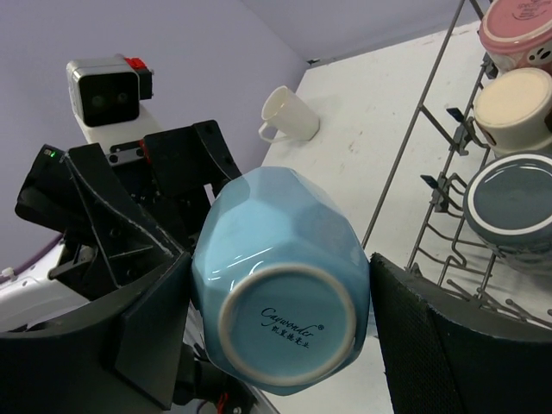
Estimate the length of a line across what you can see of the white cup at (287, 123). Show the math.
Real size ≈ 12.1 cm
Edge pixels: (264, 103), (305, 140)
Size in pixels = √((305 - 264)² + (140 - 103)²) = 55 px
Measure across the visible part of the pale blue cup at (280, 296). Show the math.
Real size ≈ 9.8 cm
Edge pixels: (277, 168), (284, 394)
Size in pixels = √((284 - 277)² + (394 - 168)²) = 226 px
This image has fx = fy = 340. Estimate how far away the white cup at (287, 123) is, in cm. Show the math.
Distance from the camera = focal length · real size / size in pixels = 340 · 12.1 / 55 = 74.8 cm
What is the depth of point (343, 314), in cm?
10.9
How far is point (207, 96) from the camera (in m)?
0.819
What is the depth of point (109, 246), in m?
0.210
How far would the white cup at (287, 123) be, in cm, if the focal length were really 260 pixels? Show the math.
Distance from the camera = focal length · real size / size in pixels = 260 · 12.1 / 55 = 57.2 cm
